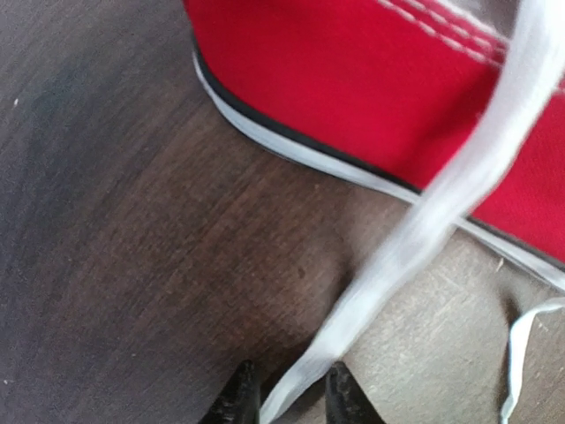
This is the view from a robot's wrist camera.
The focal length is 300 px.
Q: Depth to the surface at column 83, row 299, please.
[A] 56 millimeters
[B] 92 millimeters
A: B
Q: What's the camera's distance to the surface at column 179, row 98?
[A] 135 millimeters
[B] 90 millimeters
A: B
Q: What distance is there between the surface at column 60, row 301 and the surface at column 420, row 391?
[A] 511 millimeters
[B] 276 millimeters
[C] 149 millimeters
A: C
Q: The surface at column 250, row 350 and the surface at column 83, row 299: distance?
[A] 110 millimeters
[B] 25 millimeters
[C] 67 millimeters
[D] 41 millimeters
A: C
